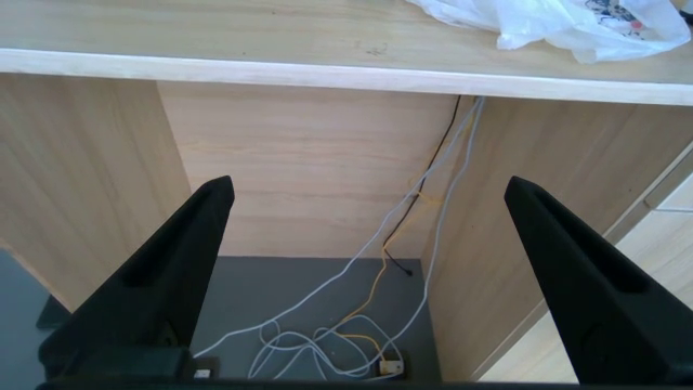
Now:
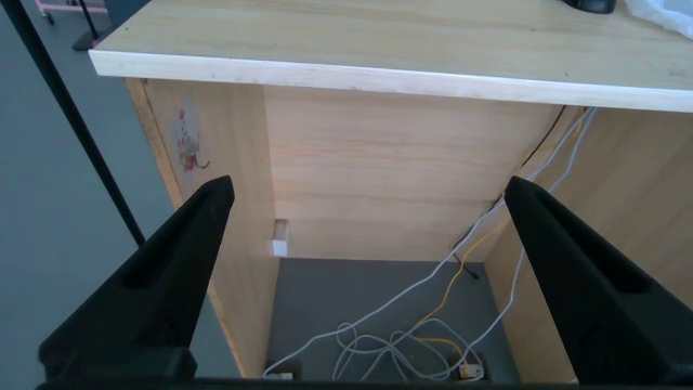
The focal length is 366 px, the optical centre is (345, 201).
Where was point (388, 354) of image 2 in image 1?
[308, 351]
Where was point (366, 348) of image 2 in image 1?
[287, 344]
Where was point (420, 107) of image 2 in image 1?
[315, 101]
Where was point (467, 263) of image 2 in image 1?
[399, 260]
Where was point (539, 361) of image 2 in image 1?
[453, 357]
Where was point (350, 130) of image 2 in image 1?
[251, 125]
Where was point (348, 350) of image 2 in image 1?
[268, 347]
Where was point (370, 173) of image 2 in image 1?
[283, 169]
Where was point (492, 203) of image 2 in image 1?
[413, 197]
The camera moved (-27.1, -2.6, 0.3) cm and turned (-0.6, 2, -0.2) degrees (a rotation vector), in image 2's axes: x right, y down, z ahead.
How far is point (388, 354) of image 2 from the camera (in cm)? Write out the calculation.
Match in image 1: (308, 351)
Lens distortion: small
Corrected for the turn = (308, 351) rotated by (0.6, -2, 0.2) degrees = (295, 347)
Shift in x = 295 - 388 = -93 px
Pixels from centre = 295 - 345 = -50 px
Depth = (focal length * move right - pixels from centre * move ahead) / shift = (366 * (-27.1) - (-50) * 0.3) / (-93) = (-9918.6 - (-15)) / (-93) = -9903.6 / (-93) = 106.5 cm
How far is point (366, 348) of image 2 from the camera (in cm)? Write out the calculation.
Match in image 1: (287, 344)
Lens distortion: small
Corrected for the turn = (287, 344) rotated by (0.6, -2, 0.2) degrees = (274, 340)
Shift in x = 274 - 366 = -92 px
Pixels from centre = 274 - 345 = -71 px
Depth = (focal length * move right - pixels from centre * move ahead) / shift = (366 * (-27.1) - (-71) * 0.3) / (-92) = (-9918.6 - (-21.3)) / (-92) = -9897.3 / (-92) = 107.6 cm
